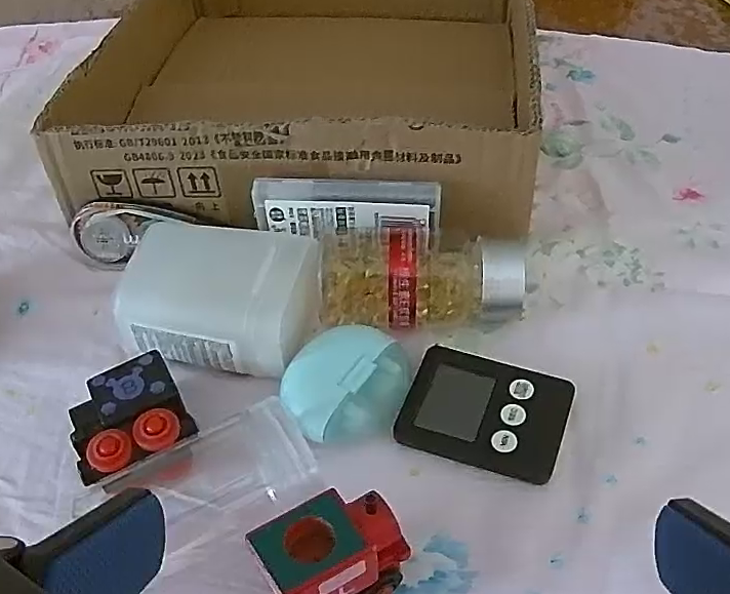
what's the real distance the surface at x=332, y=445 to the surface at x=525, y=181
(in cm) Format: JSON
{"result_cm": 14.9}
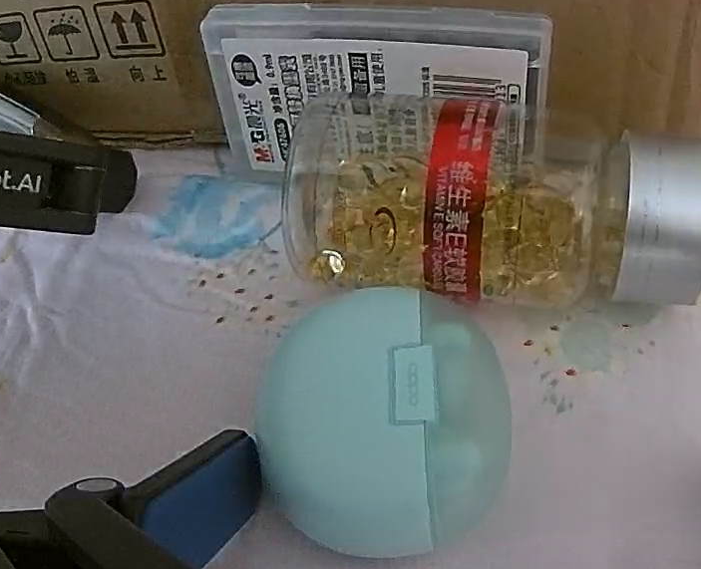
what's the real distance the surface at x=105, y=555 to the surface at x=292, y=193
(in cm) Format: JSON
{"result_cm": 9.5}
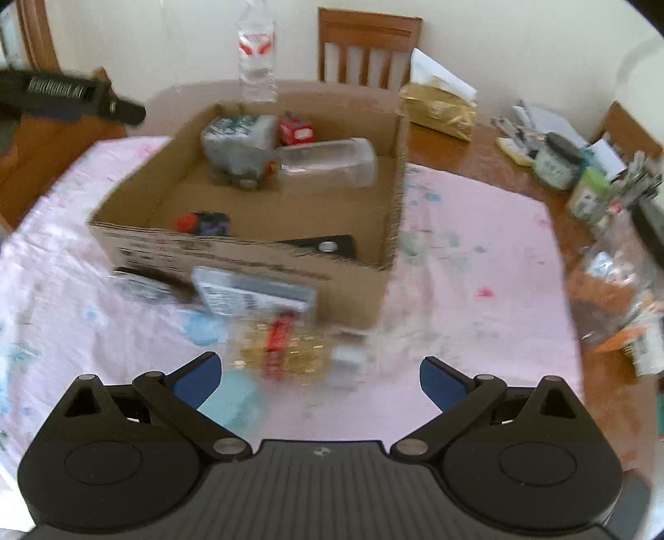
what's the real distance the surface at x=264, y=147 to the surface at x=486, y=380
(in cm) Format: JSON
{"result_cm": 32.1}
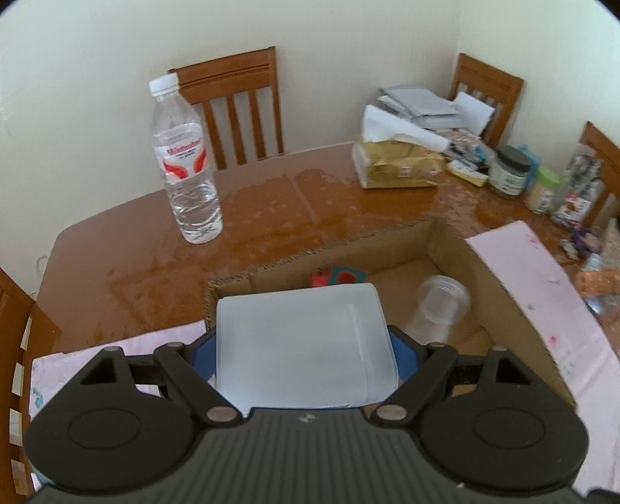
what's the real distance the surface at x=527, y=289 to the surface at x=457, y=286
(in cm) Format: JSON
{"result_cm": 16.7}
